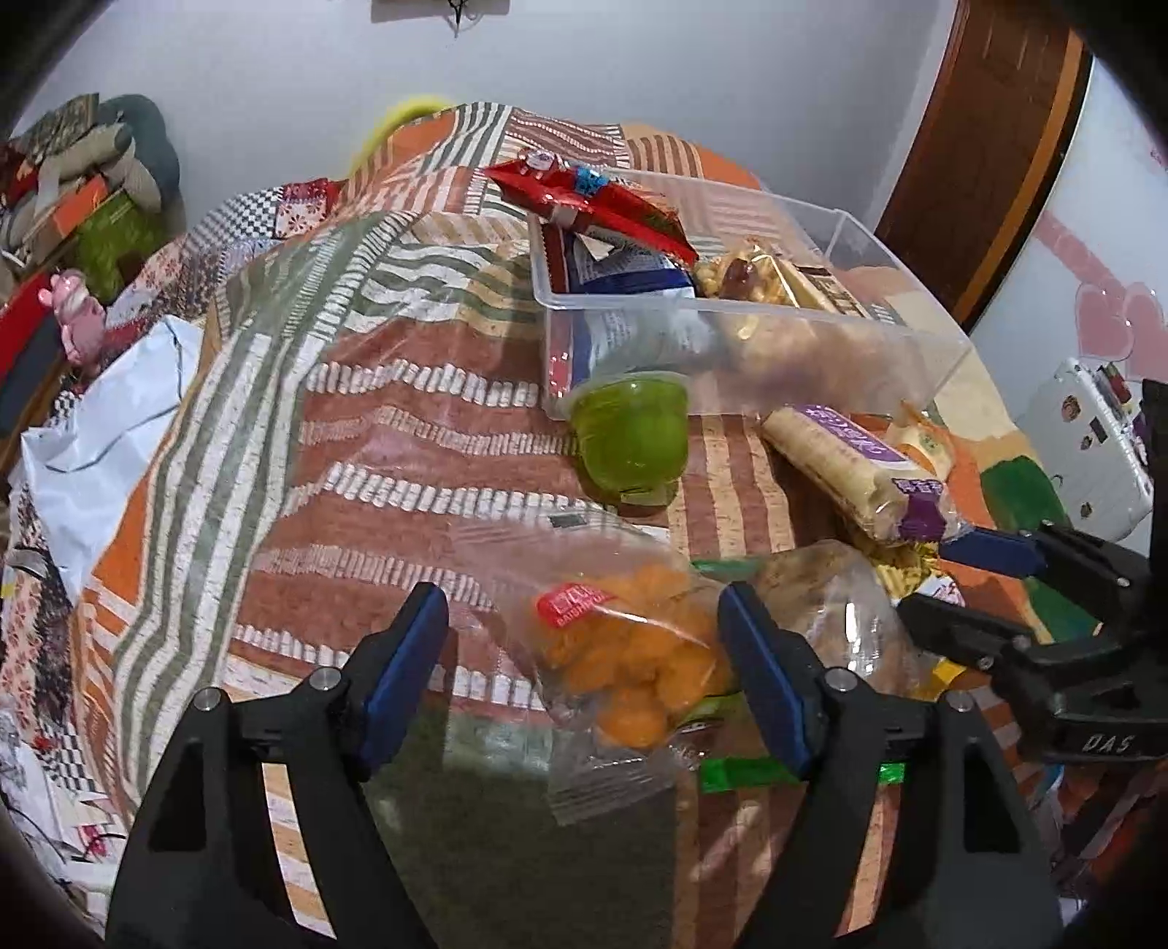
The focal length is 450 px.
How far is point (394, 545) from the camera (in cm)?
15.7
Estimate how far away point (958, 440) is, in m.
0.242
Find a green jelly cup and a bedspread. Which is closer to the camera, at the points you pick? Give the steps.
Green jelly cup: pixel (630, 423), depth ≈ 16.8 cm
Bedspread: pixel (363, 406), depth ≈ 20.3 cm
Depths: 16.8 < 20.3
Closer: green jelly cup
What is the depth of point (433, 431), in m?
0.200
